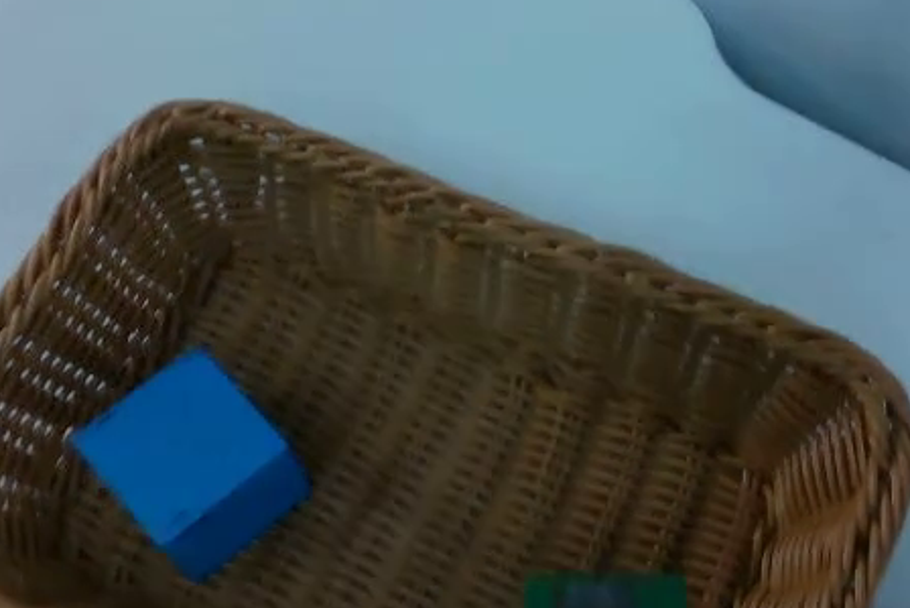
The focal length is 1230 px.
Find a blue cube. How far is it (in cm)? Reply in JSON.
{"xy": [183, 450], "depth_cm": 39.1}
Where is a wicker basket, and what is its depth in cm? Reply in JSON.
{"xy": [508, 395], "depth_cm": 44.9}
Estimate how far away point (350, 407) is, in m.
0.45
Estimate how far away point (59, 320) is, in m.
0.42
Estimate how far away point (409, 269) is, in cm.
44.7
